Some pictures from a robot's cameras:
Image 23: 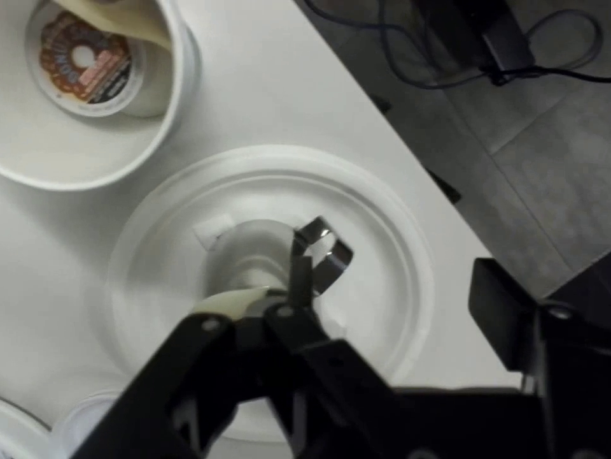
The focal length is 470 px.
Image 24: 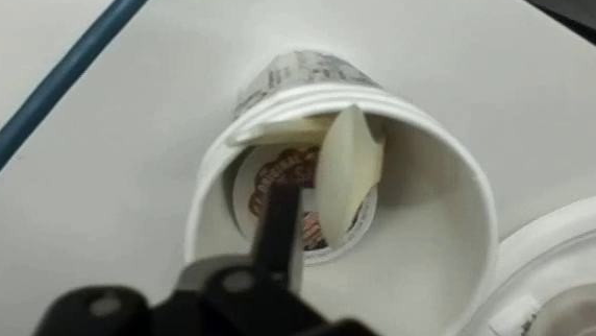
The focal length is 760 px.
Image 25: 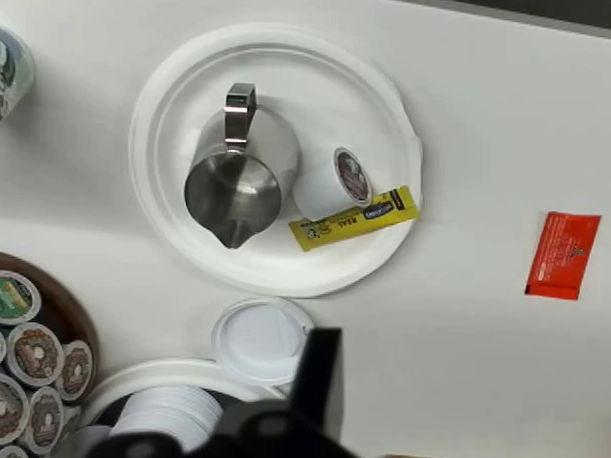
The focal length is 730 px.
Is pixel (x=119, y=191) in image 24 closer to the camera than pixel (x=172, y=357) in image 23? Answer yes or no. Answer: no
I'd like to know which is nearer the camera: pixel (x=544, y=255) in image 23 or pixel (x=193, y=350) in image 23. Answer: pixel (x=193, y=350) in image 23
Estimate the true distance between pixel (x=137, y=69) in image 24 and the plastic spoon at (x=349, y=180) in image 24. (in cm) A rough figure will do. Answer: 16
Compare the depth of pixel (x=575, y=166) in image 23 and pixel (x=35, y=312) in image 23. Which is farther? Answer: pixel (x=575, y=166) in image 23
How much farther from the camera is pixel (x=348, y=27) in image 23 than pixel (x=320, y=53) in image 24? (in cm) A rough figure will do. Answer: 72
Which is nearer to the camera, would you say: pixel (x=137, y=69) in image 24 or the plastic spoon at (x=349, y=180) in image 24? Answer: plastic spoon at (x=349, y=180) in image 24
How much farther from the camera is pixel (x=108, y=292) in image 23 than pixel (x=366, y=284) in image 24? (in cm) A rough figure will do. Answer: 5
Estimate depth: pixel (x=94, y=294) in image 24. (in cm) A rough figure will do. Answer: 11
